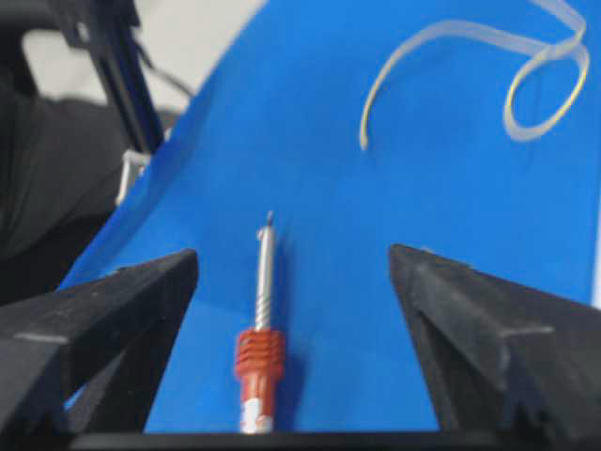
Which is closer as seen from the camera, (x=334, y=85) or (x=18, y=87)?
(x=334, y=85)

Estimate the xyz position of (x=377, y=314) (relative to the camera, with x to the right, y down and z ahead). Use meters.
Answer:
(0.045, 0.045, 0.341)

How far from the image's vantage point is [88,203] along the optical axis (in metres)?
0.605

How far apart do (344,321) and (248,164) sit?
144 millimetres

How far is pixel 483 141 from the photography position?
41.6 centimetres

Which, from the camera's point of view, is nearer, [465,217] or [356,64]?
[465,217]

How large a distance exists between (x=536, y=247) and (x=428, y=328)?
245mm

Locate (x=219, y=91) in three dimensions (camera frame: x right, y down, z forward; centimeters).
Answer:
(-6.1, -11.2, 48.0)

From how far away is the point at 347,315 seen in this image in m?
0.343

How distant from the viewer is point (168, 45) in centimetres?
110.6

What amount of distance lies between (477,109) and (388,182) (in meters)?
0.093

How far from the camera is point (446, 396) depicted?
0.129 m

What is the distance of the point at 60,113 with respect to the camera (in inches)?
24.63

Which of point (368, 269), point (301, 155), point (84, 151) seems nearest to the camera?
point (368, 269)

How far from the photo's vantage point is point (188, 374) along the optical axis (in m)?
0.332

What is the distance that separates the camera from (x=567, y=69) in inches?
17.61

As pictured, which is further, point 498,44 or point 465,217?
point 498,44

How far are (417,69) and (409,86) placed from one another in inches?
0.82

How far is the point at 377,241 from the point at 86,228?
0.347 meters

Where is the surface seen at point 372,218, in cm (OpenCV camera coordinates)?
(4.8, -1.0, 38.7)

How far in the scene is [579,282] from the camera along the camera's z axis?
0.340 m

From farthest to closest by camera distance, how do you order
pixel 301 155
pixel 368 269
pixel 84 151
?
pixel 84 151
pixel 301 155
pixel 368 269

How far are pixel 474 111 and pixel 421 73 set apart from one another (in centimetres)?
5.6
